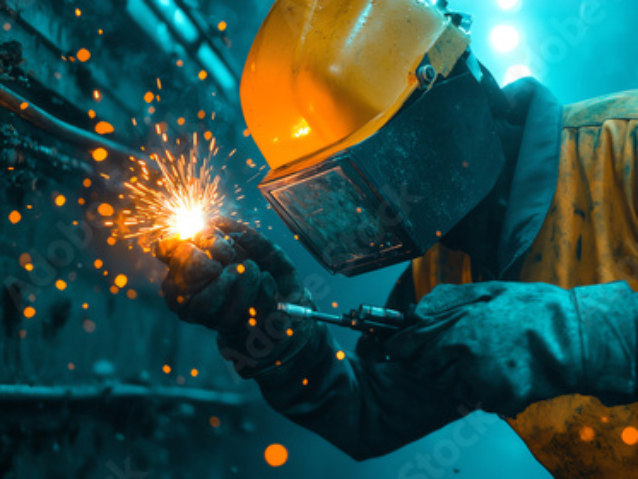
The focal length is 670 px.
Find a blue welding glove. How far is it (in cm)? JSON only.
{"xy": [236, 293], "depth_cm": 80.9}
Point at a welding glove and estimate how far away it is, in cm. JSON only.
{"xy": [522, 344], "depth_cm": 64.0}
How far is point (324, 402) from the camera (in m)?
0.909
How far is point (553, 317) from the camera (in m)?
0.648
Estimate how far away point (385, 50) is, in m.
0.788
